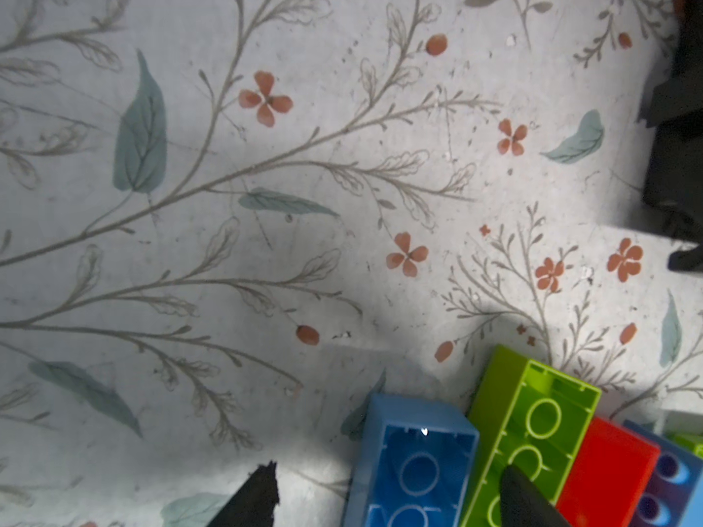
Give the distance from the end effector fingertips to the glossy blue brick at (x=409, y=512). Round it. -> 2 centimeters
